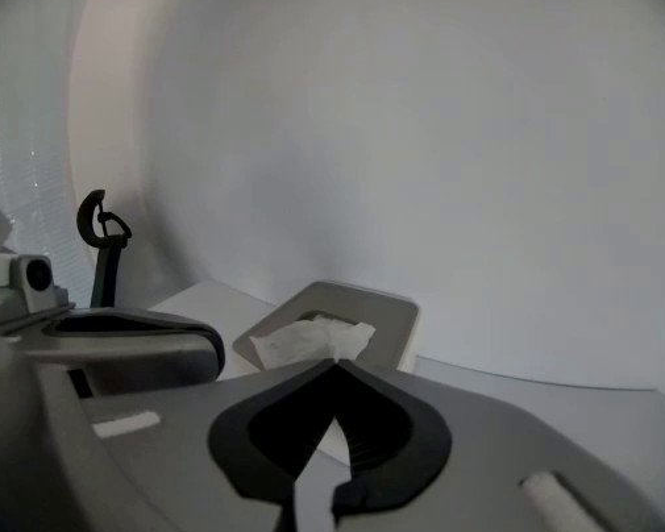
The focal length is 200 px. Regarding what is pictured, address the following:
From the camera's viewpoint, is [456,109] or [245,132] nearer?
[456,109]

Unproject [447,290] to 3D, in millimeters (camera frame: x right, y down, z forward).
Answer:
(107, 23, 171)

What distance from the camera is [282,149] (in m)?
0.20

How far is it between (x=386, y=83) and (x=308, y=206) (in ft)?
0.46

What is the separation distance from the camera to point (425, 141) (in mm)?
132

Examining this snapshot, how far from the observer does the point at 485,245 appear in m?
0.14

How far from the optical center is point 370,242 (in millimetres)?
194

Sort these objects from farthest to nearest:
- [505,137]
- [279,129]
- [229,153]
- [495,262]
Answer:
[229,153], [279,129], [495,262], [505,137]

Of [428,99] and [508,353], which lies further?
[508,353]

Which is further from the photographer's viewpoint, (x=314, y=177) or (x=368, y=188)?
(x=314, y=177)

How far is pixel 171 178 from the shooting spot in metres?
0.39

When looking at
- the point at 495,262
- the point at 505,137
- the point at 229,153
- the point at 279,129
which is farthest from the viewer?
the point at 229,153

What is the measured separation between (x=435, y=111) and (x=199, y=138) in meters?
0.37

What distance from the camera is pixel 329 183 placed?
0.19m

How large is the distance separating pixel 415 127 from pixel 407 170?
3.6 cm

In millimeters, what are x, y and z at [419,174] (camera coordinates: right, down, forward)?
(71, -75, 146)

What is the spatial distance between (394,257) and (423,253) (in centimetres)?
2.8

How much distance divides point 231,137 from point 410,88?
0.24 meters

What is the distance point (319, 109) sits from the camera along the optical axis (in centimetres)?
16.4

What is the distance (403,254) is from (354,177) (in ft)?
0.28

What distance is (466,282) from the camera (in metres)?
0.16

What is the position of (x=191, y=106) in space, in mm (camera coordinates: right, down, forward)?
(-261, -292, 260)

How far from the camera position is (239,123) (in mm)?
221
